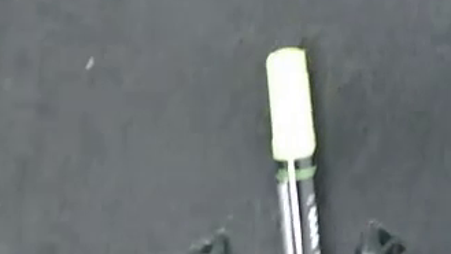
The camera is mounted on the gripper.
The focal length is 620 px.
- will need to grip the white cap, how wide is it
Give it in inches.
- The white cap: about 0.4 inches.
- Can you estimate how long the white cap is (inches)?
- Maybe 1.1 inches.
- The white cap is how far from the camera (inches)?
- Roughly 6.3 inches.
